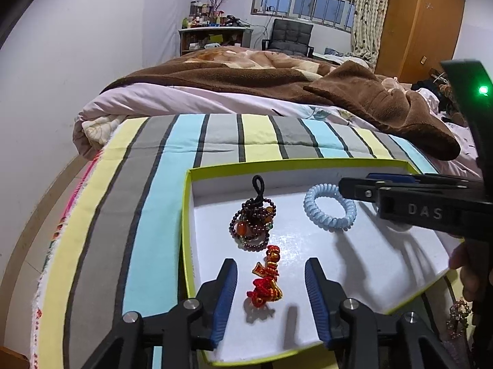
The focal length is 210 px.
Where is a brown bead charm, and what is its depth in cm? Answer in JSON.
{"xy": [251, 223], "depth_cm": 16.3}
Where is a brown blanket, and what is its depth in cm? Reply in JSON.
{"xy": [350, 87], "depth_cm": 58.0}
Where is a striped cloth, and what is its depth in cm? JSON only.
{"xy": [112, 260], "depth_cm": 13.2}
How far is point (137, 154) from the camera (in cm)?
22.1
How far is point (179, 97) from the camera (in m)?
0.418
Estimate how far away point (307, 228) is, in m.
0.182
